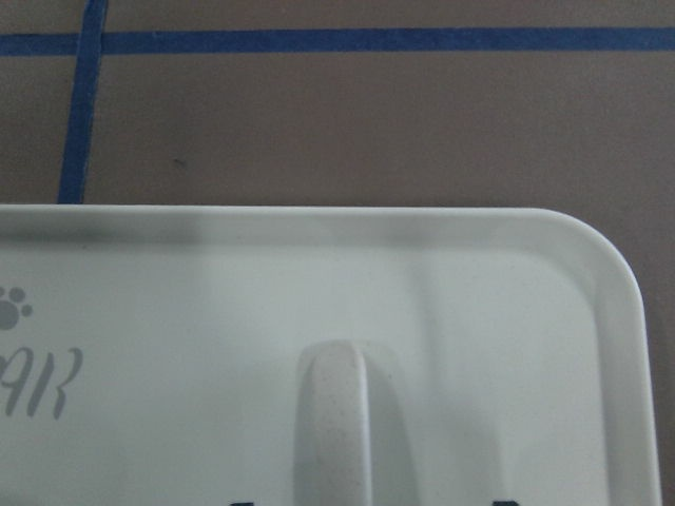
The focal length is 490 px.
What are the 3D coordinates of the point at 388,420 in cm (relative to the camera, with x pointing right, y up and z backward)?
(1.7, -5.5, -16.4)

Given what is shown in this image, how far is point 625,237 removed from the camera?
172 mm

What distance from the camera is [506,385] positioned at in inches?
6.47

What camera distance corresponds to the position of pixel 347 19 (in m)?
0.19

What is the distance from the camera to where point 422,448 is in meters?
0.16

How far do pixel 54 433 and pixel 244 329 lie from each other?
7.4cm

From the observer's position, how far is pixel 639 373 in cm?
16.3

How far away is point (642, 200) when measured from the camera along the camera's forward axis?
17.4cm

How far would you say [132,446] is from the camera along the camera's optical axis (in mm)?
166

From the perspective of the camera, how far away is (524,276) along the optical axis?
17.1 cm

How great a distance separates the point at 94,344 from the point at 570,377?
164 mm

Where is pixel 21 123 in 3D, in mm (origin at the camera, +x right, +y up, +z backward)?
(-125, 52, -193)

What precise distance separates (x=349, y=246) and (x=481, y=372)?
0.06m

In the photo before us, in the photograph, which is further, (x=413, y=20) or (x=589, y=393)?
(x=413, y=20)

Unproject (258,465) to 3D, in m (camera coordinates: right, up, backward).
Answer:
(-0.026, -0.070, -0.163)

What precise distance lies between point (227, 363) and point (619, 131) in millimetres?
164

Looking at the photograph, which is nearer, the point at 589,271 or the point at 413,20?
the point at 589,271

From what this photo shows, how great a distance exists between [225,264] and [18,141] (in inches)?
3.88

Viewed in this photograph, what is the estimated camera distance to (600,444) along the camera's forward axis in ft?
0.52

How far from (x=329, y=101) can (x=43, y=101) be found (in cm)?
11.4

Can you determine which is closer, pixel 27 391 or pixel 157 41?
pixel 27 391
